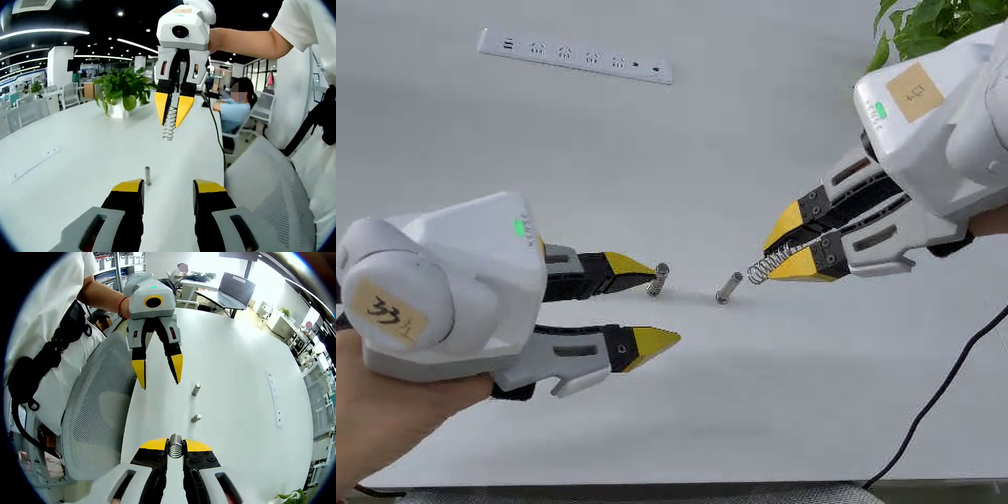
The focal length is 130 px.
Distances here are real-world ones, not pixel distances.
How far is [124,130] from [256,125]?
308.5 centimetres

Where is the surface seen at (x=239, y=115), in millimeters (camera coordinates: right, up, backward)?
(601, 93, -930)

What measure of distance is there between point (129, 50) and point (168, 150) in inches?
257.07

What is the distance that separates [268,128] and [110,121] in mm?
3127

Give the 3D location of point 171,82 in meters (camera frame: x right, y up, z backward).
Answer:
(0.006, 0.066, -0.185)

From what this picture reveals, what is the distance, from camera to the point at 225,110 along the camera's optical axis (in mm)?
968

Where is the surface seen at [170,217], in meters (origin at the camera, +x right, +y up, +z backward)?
(0.007, -0.191, -0.214)

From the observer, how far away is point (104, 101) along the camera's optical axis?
65.9cm

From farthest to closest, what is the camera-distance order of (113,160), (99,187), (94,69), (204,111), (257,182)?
(94,69) > (204,111) > (113,160) > (99,187) > (257,182)

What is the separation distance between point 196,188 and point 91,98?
16.053 feet

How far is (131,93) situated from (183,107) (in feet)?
1.687

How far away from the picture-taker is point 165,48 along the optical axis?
177 mm

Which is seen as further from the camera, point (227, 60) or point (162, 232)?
point (227, 60)

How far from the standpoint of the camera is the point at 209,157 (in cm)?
42.4

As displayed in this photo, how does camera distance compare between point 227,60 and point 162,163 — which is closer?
point 162,163

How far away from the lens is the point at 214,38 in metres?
0.192

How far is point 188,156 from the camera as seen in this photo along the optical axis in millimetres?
424

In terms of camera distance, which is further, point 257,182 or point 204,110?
point 204,110

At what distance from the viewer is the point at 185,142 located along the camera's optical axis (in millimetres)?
509

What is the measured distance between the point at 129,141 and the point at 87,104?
2.578 feet

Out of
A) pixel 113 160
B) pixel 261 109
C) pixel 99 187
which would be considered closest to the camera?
pixel 99 187

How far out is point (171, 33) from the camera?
0.453 ft

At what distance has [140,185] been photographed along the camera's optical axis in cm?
9.2
